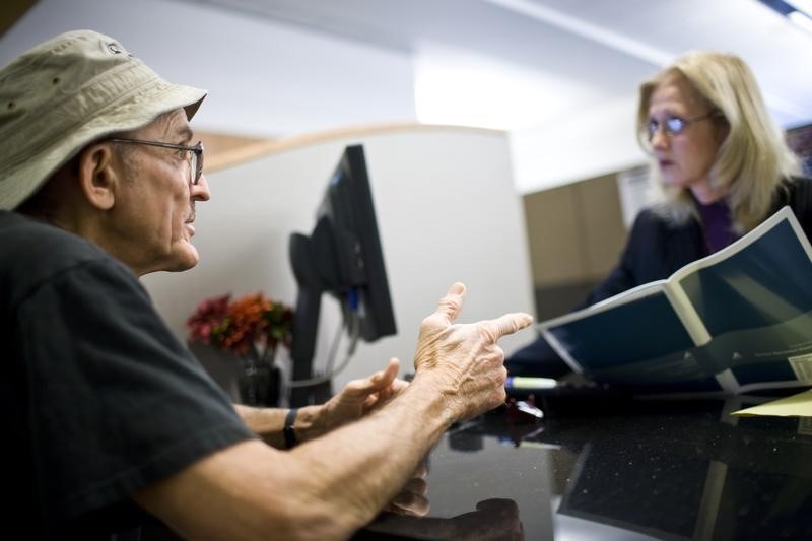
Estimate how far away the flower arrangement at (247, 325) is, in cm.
142.2
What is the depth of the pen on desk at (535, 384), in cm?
102.7
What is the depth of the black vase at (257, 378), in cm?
138.5
